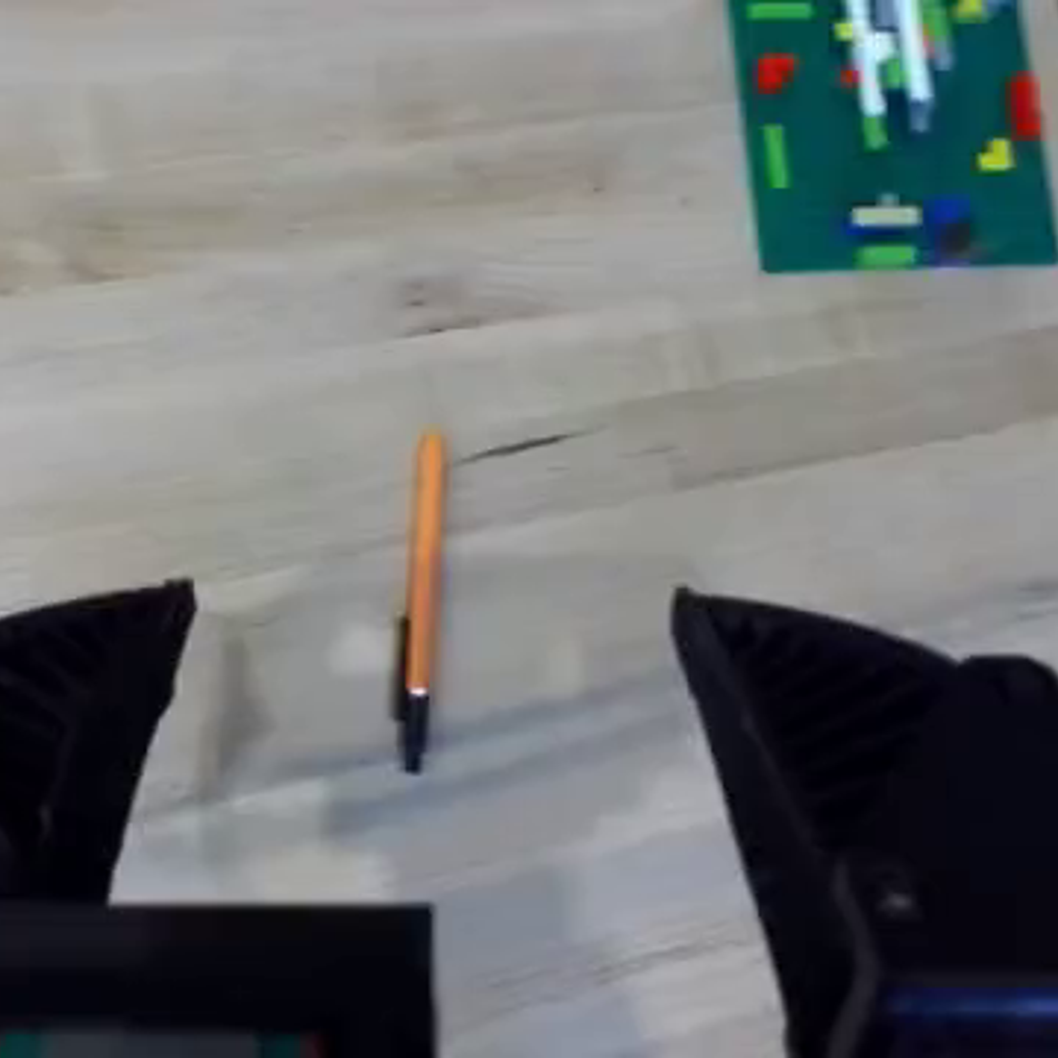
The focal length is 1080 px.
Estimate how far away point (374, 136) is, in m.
0.493
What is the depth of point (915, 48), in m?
0.533
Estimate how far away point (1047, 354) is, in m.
0.536
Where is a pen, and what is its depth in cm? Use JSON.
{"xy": [421, 598], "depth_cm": 45.6}
